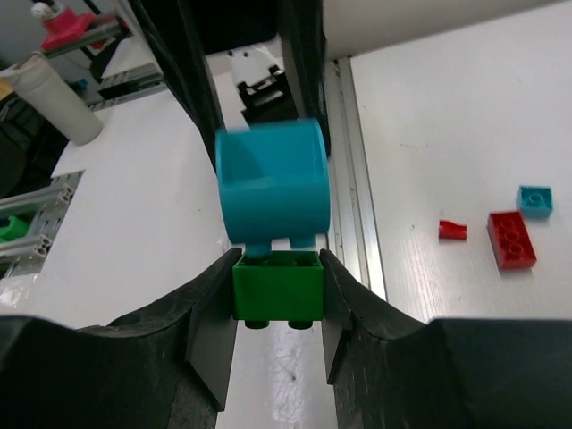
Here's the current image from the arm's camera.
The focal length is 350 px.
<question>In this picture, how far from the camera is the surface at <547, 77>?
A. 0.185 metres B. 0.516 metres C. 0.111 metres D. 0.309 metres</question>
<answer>B</answer>
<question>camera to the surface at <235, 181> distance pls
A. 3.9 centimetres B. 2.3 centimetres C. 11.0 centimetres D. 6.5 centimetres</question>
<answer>C</answer>
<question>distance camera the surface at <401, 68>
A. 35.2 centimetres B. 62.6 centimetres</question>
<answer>B</answer>
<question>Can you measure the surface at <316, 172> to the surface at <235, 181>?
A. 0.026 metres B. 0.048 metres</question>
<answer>A</answer>
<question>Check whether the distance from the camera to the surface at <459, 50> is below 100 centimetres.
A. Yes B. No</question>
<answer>A</answer>
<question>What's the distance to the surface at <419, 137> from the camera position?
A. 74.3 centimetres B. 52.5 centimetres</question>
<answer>B</answer>
